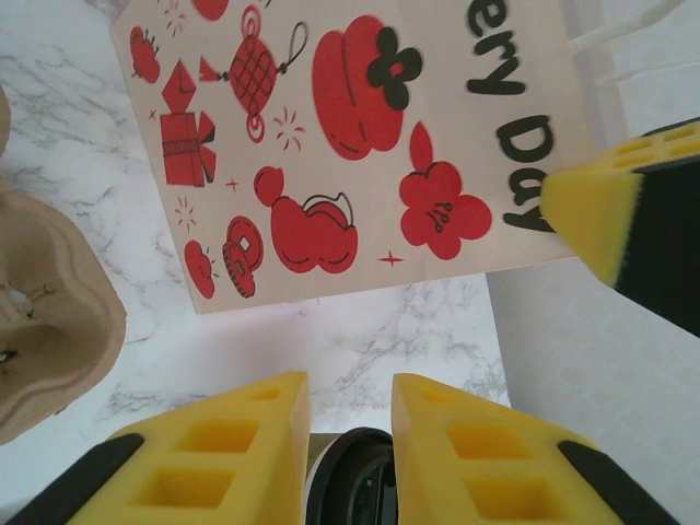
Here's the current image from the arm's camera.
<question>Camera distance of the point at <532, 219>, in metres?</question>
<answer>0.156 m</answer>
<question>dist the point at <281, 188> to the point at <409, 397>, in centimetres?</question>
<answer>18.0 cm</answer>
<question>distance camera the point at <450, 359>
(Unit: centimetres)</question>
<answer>55.8 cm</answer>
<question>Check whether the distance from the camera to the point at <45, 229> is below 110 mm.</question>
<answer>no</answer>
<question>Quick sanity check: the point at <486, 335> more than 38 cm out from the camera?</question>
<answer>yes</answer>
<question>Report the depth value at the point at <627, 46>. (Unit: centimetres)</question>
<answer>59.1 cm</answer>
